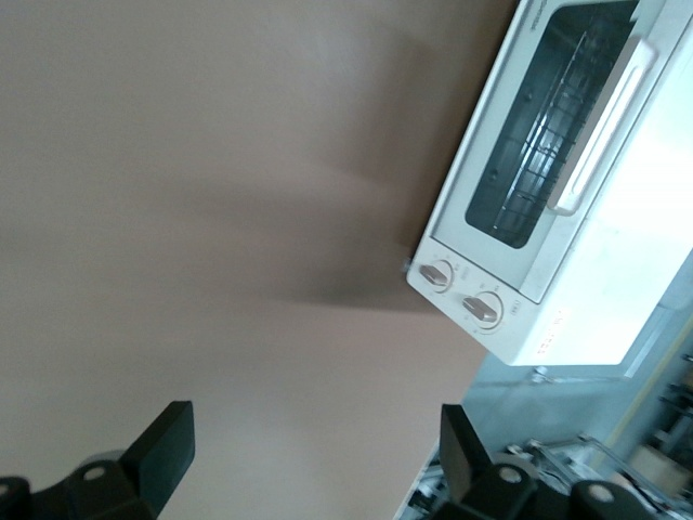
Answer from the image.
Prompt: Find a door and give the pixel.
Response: (548, 140)

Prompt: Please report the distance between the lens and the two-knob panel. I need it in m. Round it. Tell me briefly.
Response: Maybe 0.43 metres.

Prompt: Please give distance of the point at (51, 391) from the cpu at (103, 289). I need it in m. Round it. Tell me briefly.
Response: I can't find the cpu in this picture.

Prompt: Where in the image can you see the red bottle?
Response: I can't answer that: there isn't a red bottle in the photo.

